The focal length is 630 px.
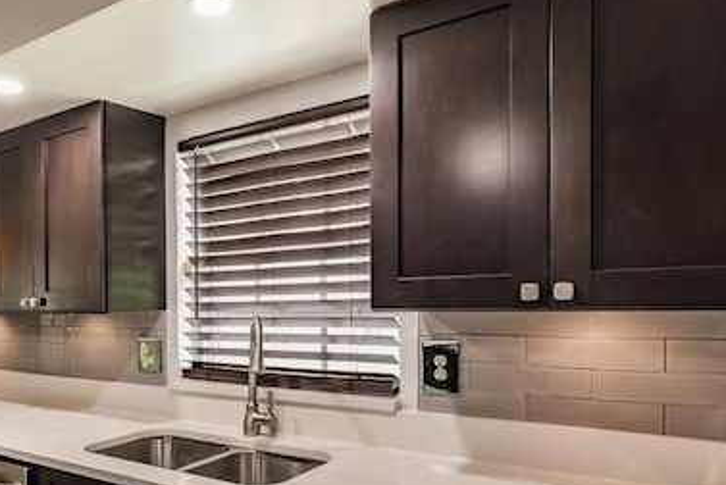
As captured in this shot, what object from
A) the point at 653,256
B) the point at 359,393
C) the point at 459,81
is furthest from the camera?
the point at 359,393

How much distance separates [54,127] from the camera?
2485mm

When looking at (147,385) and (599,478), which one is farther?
(147,385)

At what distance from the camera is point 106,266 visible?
7.52 ft

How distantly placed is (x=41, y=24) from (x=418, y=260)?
1.28 meters

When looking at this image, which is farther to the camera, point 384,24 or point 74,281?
point 74,281

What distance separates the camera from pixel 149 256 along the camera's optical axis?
248cm

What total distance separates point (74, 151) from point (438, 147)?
1573 millimetres

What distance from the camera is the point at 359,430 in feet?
6.49

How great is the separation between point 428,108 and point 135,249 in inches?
54.9

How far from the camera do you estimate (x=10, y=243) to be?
263cm

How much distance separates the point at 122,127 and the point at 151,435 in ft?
3.87

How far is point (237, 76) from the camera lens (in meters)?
2.19

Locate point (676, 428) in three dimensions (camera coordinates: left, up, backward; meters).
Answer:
(-0.75, -0.45, -1.51)

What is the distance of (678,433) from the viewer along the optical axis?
1510 mm

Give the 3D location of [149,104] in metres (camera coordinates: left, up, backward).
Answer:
(0.83, 0.53, -2.46)

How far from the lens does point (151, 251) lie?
249 centimetres

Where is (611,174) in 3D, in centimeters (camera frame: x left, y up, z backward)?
(-50, 13, -133)

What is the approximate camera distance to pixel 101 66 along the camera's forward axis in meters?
2.03

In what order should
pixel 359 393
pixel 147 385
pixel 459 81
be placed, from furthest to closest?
pixel 147 385
pixel 359 393
pixel 459 81

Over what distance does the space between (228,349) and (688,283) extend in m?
1.68

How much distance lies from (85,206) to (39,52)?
0.63 metres

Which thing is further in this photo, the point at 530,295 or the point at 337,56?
the point at 337,56
